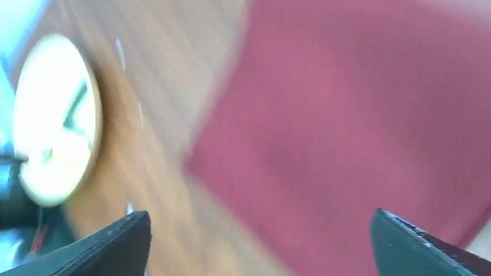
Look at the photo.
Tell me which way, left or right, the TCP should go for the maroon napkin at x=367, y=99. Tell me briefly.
To line up with the maroon napkin at x=367, y=99, the gripper must shift right.

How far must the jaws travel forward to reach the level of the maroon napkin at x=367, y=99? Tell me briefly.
The approach-axis offset between the TCP and the maroon napkin at x=367, y=99 is 13.8 centimetres.

